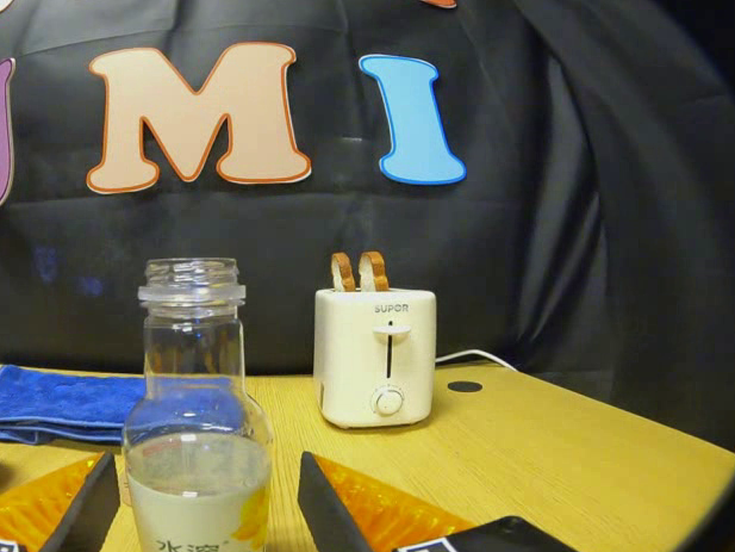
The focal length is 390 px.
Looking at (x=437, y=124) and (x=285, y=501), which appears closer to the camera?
(x=285, y=501)

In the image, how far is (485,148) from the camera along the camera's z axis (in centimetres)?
67.1

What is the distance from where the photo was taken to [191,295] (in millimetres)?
115

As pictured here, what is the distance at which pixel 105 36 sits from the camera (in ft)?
1.553

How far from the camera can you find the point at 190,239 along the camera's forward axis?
538 mm

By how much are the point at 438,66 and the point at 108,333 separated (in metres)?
0.856

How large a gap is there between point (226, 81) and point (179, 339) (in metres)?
0.608

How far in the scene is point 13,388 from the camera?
1.019ft

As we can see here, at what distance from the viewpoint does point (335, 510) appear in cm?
10.5

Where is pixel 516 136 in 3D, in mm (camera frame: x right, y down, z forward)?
(329, -307, 688)

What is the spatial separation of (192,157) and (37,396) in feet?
1.524

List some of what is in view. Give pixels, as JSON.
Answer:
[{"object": "upright water bottle", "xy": [198, 453]}, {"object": "blue towel", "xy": [53, 399]}]

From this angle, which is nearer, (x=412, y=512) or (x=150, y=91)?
(x=412, y=512)

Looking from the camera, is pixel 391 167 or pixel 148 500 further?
pixel 391 167

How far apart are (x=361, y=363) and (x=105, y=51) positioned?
749 mm

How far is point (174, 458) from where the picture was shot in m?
0.103

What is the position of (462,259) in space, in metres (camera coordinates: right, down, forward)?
(0.172, -0.034, 0.664)

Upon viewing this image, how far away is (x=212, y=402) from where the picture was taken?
0.117 meters
